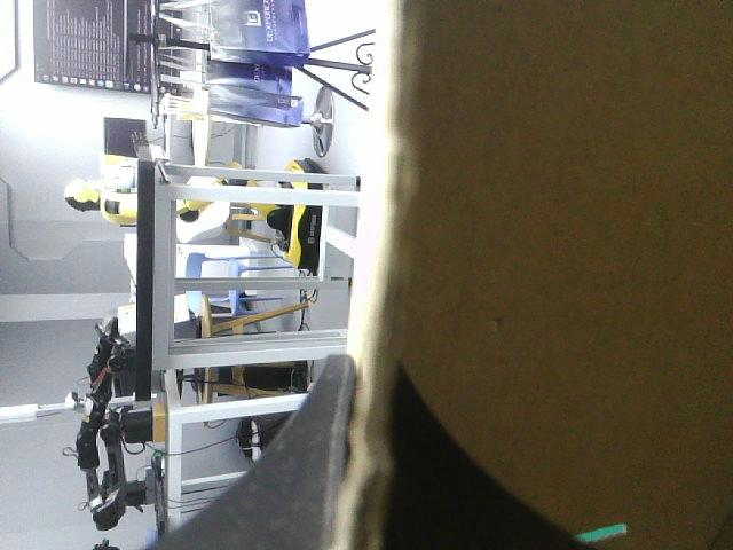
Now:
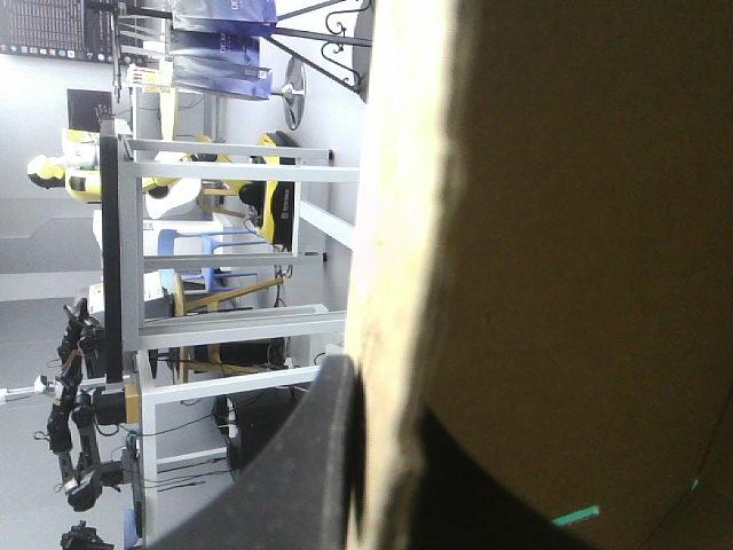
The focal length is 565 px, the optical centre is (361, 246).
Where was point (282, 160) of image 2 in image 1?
[310, 186]
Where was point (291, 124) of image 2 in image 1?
[319, 151]
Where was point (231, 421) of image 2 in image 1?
[255, 443]
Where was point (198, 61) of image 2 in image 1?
[233, 90]
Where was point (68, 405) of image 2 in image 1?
[97, 421]
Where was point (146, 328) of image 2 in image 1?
[175, 347]
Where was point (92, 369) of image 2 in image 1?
[120, 388]
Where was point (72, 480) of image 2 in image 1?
[98, 498]
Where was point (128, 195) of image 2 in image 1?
[163, 217]
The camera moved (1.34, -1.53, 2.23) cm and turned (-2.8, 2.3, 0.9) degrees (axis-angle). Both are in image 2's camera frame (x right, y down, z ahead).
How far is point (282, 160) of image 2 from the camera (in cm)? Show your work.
In image 1: (310, 186)
Lens distortion: small
Without the rotation = (310, 186) rotated by (2.8, -2.3, -0.9) degrees = (285, 159)
Parallax in x = 285 - 282 = 3 px, too small to triangulate
Depth by eye ≈ 354.3 cm
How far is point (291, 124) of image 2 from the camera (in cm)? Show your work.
In image 1: (319, 151)
Lens distortion: small
Without the rotation = (319, 151) rotated by (2.8, -2.3, -0.9) degrees = (294, 123)
Parallax in x = 294 - 291 = 3 px, too small to triangulate
Depth by eye ≈ 387.0 cm
